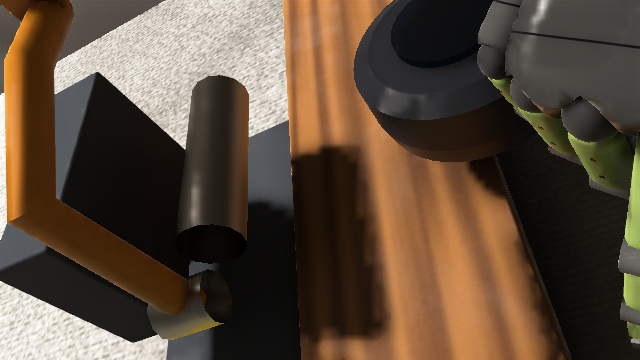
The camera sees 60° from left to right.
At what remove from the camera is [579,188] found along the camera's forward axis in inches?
12.55

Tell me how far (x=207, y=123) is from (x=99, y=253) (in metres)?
0.115

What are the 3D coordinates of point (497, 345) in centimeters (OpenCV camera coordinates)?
(7.5, 7.0, 23.3)

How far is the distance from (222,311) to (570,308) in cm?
17.8

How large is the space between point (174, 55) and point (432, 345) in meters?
0.508

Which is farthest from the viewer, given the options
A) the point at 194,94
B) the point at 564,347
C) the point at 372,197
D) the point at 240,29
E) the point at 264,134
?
the point at 240,29

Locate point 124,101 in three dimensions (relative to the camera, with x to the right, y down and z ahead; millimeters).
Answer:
(-123, -50, 348)

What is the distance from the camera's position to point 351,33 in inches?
15.88

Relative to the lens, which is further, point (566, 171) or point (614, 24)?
point (566, 171)

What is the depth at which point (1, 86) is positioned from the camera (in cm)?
146.0

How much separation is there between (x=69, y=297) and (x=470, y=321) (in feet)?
0.661

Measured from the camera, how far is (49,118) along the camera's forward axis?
209mm

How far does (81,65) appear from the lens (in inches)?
30.04

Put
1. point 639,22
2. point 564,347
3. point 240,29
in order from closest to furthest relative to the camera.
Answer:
1. point 639,22
2. point 564,347
3. point 240,29

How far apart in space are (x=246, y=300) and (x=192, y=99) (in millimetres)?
133

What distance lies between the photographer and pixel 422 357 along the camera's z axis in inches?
9.68

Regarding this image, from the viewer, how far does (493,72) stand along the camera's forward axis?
0.190m

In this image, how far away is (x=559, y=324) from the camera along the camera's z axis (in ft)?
0.930

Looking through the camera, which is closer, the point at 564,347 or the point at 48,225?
the point at 48,225

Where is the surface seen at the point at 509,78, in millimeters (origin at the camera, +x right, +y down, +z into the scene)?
(66, -35, 192)

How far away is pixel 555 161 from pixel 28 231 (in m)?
0.285

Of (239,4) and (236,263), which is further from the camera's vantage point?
(239,4)

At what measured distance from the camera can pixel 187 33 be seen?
66.3 centimetres
